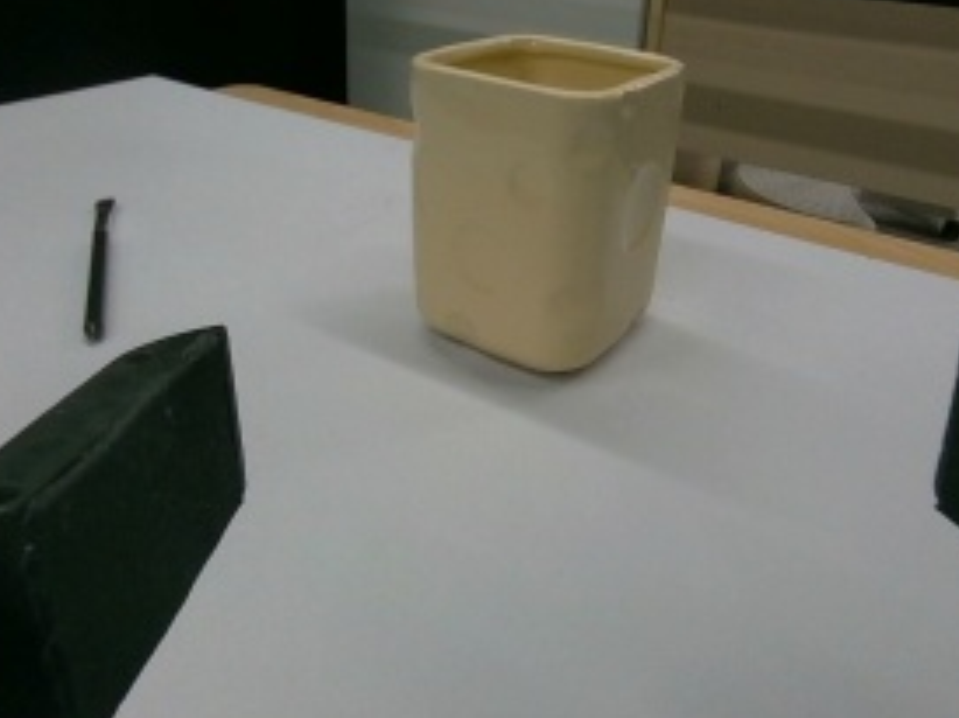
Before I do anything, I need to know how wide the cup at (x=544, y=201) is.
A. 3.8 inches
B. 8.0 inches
A
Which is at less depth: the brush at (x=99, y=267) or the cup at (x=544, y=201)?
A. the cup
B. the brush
A
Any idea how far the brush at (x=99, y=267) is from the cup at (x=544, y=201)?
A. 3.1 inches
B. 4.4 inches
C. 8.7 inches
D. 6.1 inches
C
